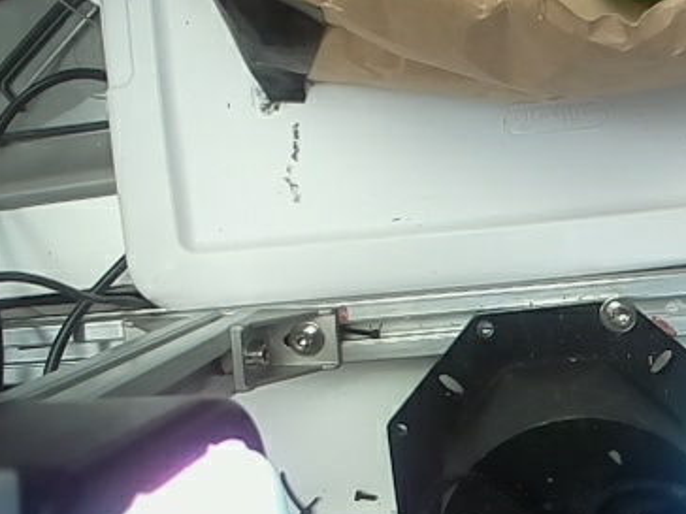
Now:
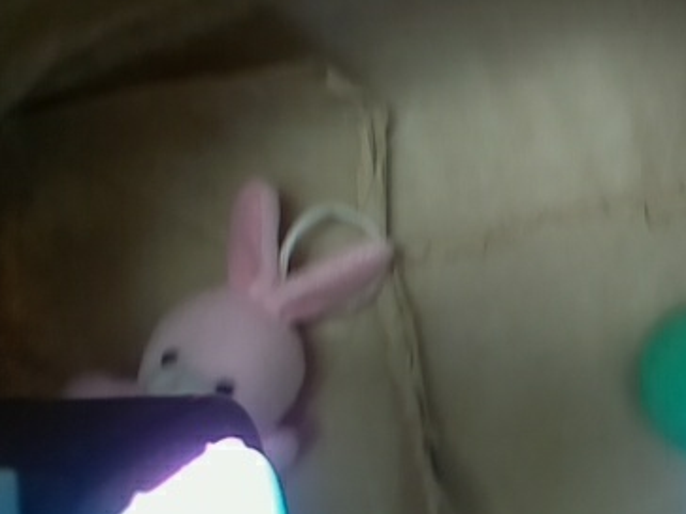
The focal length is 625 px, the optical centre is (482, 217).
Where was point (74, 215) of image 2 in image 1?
out of view
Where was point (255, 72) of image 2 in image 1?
out of view
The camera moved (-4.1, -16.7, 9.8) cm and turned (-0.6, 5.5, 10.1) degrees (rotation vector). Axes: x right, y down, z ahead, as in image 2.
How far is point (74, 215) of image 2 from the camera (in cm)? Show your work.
Same point in image 1: out of view, so can't triangulate
Depth by eye: about 16.2 cm
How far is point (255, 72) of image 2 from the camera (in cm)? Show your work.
Same point in image 1: out of view, so can't triangulate
Depth by eye: about 16.6 cm
